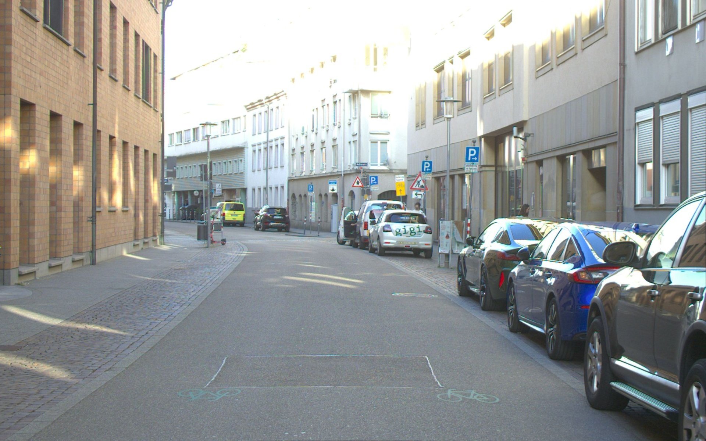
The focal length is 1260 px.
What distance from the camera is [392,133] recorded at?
6942cm

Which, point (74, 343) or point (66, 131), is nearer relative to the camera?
point (74, 343)

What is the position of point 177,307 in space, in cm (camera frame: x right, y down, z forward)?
(-262, 137, 1906)

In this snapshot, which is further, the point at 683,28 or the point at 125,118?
the point at 125,118

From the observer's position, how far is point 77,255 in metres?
28.4

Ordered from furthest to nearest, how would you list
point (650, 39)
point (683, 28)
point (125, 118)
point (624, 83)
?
point (125, 118) > point (624, 83) > point (650, 39) > point (683, 28)

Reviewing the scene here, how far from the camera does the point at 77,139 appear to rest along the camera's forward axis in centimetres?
2825

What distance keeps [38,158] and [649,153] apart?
38.6 ft

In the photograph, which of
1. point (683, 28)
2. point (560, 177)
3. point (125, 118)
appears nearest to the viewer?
point (683, 28)

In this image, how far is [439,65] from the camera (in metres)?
52.7

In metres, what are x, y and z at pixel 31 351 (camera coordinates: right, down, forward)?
(-3.48, 1.47, 13.74)

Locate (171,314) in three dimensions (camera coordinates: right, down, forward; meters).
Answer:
(-2.50, 1.37, 17.61)

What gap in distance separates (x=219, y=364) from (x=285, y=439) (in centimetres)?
425

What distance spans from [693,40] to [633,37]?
347cm

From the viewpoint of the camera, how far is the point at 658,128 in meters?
21.3

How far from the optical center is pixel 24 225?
74.9 ft

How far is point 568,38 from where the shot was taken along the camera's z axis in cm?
2993

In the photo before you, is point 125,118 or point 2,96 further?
point 125,118

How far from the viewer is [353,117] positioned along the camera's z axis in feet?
239

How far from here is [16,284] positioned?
22.4 metres

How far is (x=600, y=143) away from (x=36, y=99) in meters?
11.3

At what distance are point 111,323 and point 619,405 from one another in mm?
8984

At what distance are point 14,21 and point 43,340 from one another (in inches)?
376
